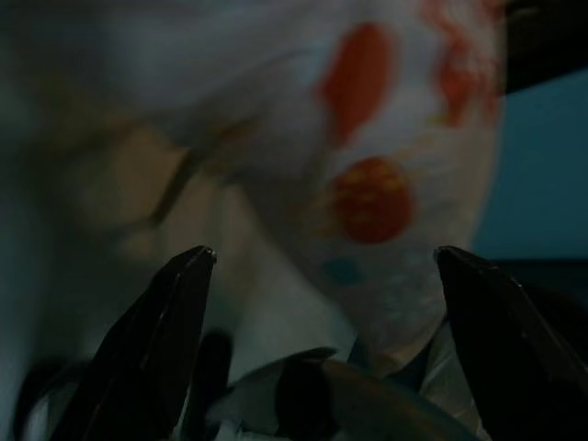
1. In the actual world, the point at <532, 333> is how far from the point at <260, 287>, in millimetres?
763 mm
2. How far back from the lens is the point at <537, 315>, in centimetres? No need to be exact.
8 cm
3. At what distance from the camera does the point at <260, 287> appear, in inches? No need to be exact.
32 in
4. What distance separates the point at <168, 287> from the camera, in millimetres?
84 mm
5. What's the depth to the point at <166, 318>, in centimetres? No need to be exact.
8 cm
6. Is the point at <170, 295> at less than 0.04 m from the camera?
No
